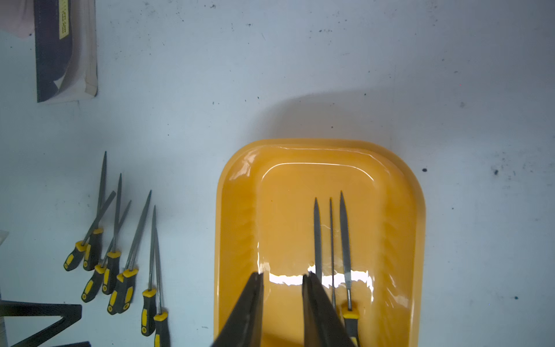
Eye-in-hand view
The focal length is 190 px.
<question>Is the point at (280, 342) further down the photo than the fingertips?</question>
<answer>Yes.</answer>
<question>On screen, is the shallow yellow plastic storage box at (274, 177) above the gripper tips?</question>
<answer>Yes.</answer>
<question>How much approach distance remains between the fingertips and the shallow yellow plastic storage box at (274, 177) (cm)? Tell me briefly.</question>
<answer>The shallow yellow plastic storage box at (274, 177): 14.0 centimetres.</answer>
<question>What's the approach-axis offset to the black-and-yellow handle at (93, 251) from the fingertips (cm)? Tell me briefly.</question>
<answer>About 15.1 centimetres.</answer>
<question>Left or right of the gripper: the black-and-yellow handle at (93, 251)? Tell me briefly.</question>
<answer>left</answer>
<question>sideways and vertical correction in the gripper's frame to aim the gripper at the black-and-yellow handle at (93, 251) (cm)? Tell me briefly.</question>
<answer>Move 28.5 centimetres to the left and 14.5 centimetres down.</answer>
